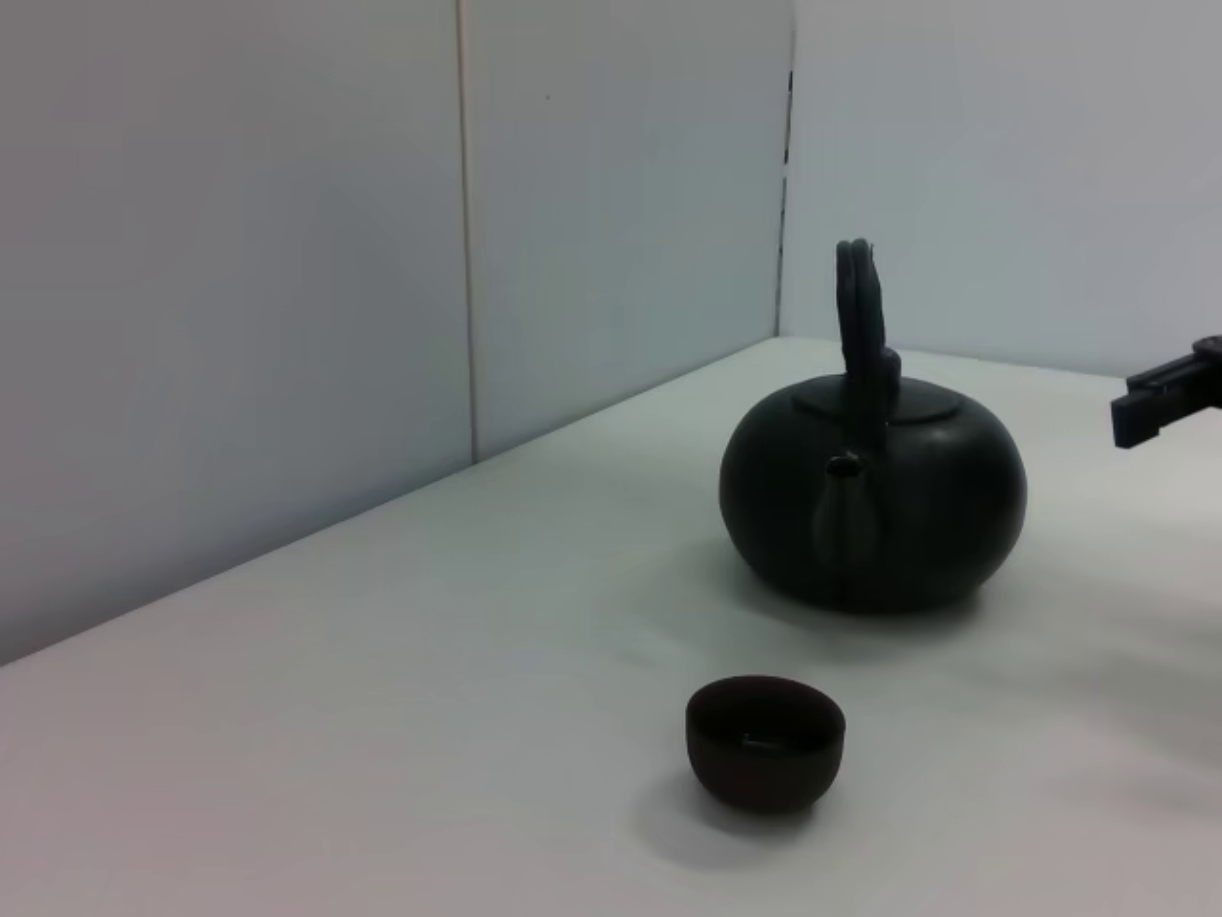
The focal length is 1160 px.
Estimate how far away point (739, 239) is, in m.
0.925
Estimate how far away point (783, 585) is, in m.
0.510
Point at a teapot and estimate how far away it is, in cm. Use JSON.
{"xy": [875, 486], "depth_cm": 47.1}
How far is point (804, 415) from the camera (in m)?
0.503
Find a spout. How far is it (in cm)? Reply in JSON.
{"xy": [846, 514], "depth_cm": 46.4}
